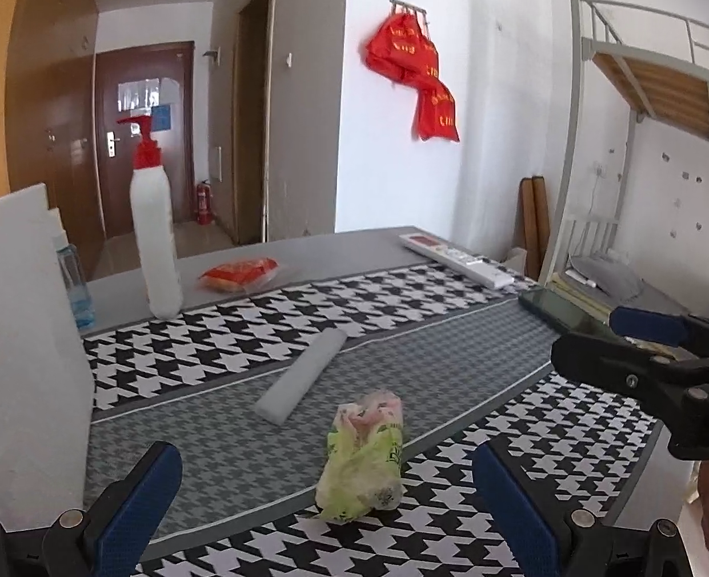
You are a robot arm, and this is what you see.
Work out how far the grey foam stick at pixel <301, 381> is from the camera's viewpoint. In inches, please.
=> 9.2in
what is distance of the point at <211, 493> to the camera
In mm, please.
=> 153mm
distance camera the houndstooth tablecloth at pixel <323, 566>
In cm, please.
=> 12.4cm
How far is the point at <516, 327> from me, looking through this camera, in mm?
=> 348mm
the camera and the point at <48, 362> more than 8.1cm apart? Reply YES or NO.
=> YES
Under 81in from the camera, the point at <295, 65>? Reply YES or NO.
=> YES
